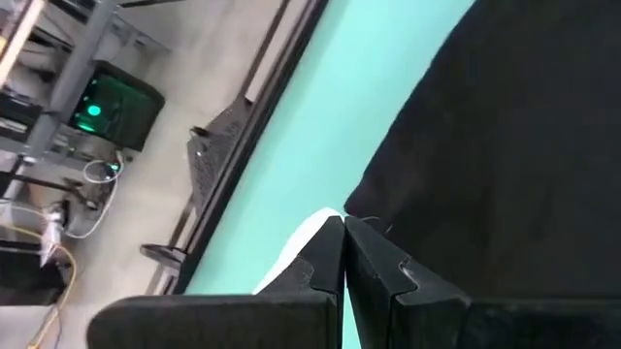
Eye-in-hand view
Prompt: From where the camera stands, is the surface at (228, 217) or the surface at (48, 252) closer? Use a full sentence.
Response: Of the surface at (228, 217) and the surface at (48, 252), the camera is closer to the surface at (228, 217).

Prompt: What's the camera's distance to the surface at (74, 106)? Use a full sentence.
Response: The distance between the lens and the surface at (74, 106) is 7.2 ft.

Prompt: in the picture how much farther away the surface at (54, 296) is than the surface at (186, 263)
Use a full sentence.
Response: The front-to-back separation from the surface at (186, 263) back to the surface at (54, 296) is 6.7 ft.

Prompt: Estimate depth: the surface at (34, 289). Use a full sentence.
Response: In camera coordinates, the surface at (34, 289) has a depth of 7.5 ft.

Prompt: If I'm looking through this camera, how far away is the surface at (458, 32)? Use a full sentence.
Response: From the viewpoint of this photo, the surface at (458, 32) is 0.9 ft away.

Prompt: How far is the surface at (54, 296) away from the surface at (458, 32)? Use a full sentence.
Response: The surface at (54, 296) and the surface at (458, 32) are 10.5 ft apart.

